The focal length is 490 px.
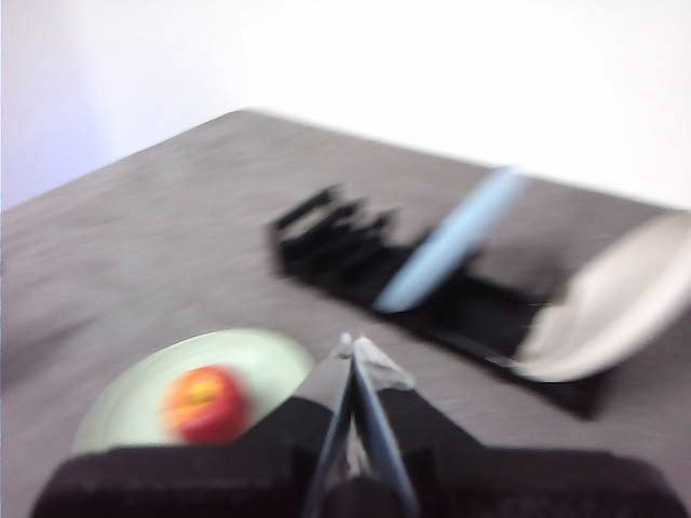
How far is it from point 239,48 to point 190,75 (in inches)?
7.10

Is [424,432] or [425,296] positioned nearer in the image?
[424,432]

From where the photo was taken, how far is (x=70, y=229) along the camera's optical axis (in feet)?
2.415

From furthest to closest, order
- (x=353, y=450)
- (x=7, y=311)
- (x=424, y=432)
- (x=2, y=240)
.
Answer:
(x=2, y=240) → (x=7, y=311) → (x=353, y=450) → (x=424, y=432)

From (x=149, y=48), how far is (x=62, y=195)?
51.1 centimetres

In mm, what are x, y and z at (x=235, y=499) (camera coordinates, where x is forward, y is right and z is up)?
(53, -13, -26)

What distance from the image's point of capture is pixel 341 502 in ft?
0.271

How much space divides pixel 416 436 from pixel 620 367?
48.3 centimetres

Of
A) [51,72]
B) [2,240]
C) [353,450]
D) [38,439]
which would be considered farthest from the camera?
[51,72]

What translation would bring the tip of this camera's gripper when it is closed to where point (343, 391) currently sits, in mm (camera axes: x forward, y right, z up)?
(-28, -2, -3)

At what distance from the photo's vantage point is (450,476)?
5.4 cm

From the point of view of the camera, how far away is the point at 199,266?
0.652 meters

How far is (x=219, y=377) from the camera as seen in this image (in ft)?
1.351

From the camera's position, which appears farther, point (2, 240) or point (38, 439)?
point (2, 240)

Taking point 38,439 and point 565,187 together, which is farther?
point 565,187

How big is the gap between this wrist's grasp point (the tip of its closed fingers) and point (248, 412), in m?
0.328

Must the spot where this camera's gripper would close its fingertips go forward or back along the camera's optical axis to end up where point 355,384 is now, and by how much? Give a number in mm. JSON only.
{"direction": "back", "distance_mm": 20}

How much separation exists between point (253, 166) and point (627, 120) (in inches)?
23.44

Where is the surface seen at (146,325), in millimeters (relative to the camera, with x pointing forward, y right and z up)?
(567, -241, -79)

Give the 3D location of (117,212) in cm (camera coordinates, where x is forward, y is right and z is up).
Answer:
(76.8, -37.2, 7.1)

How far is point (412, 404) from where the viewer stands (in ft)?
0.309

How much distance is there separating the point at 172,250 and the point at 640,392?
0.586 m

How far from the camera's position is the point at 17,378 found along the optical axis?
20.12 inches

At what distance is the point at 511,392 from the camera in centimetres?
47.1

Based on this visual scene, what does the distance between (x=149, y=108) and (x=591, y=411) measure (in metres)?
1.216

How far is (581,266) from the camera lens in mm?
612

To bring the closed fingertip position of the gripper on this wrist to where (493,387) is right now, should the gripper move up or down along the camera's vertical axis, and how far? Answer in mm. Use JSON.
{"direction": "down", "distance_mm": 101}
